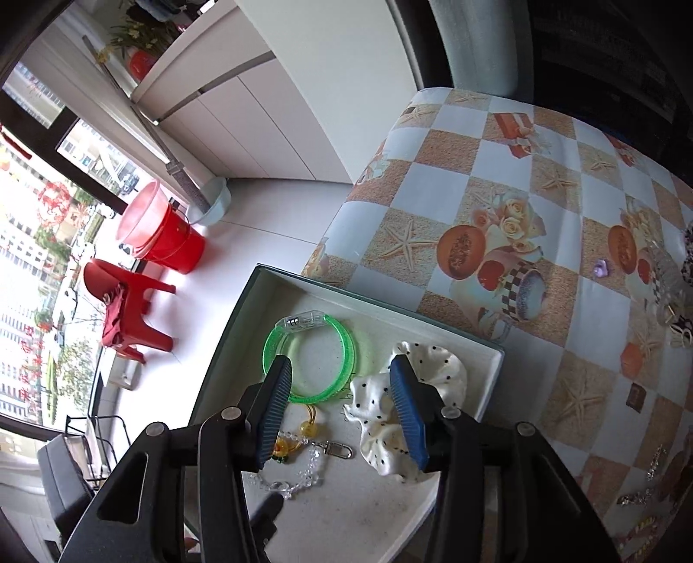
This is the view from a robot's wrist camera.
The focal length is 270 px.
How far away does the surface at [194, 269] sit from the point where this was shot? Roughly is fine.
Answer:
It's about 130cm away.
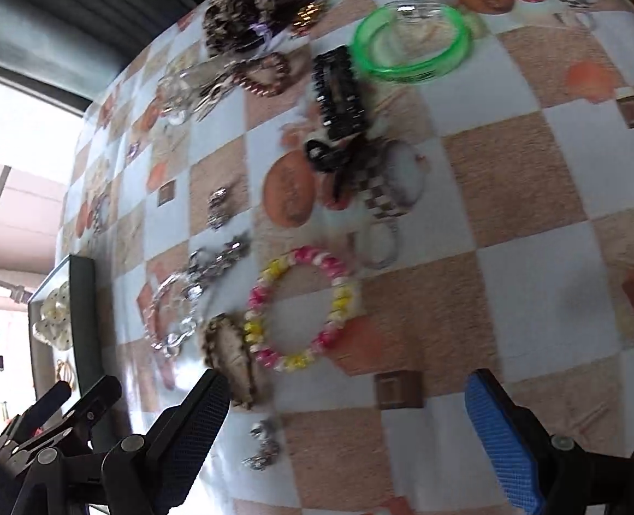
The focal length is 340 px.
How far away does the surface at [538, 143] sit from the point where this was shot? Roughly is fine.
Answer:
It's about 14cm away.
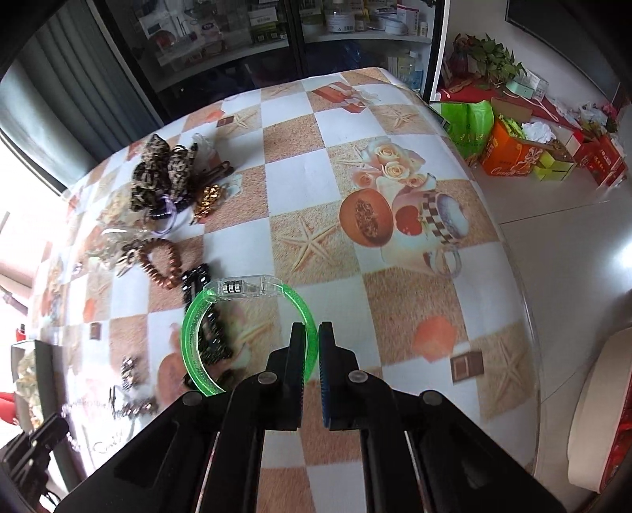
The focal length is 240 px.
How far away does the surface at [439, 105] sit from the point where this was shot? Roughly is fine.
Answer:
It's about 64cm away.
